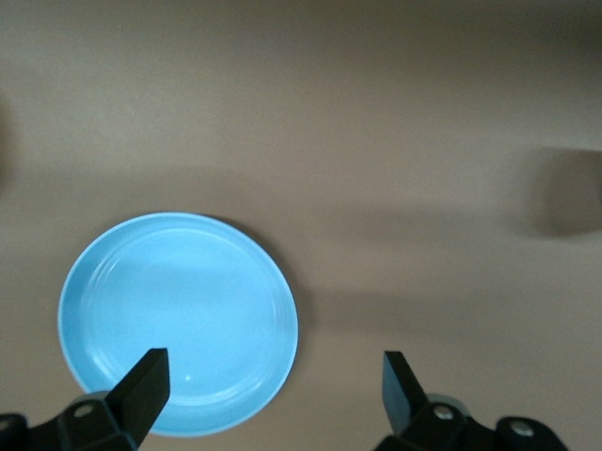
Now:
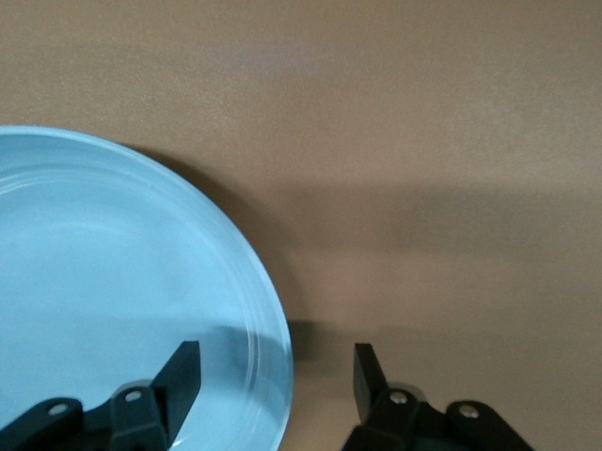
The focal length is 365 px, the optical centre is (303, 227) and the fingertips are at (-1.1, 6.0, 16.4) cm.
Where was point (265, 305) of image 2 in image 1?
[283, 284]
